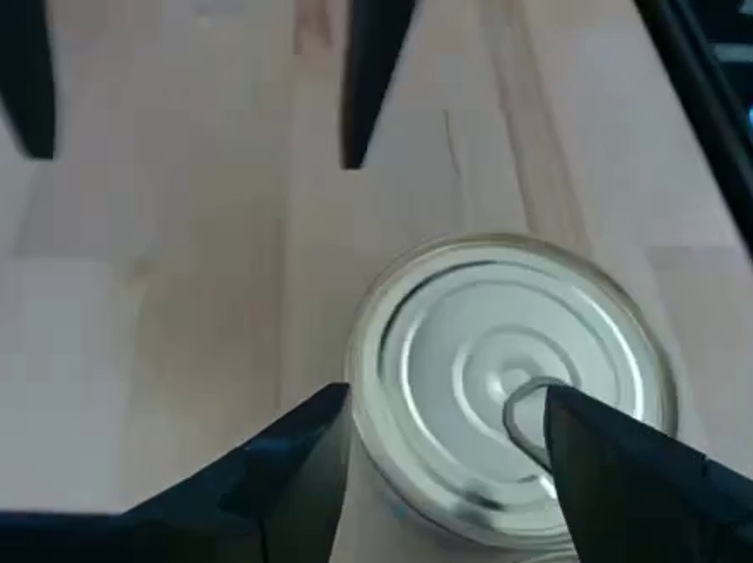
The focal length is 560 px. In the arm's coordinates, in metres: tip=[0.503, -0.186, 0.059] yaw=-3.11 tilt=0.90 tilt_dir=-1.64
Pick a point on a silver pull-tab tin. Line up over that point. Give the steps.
Silver pull-tab tin: at (507, 401)
Spot straight below the gripper: (419, 444)
Gap right in the picture: about 0.023 m
Gap up in the picture: about 0.012 m
Picture right, in the arm's axes = (cos(yaw), sin(yaw)) = (cos(-3.11), sin(-3.11)) = (-1.000, -0.032)
Picture up, in the arm's axes = (-sin(yaw), cos(yaw)) = (0.032, -1.000)
Move = gap right * picture right + gap up * picture up = 0.023 * (-1.000, -0.032) + 0.012 * (0.032, -1.000) = (-0.023, -0.013) m
New position = tip + move = (0.503, -0.186) + (-0.023, -0.013) = (0.480, -0.199) m
Distance to move = sqrt((-0.023)^2 + (-0.013)^2) = 0.026 m
Lined up already (within 0.02 m)? 0.026 >= 0.02, so no
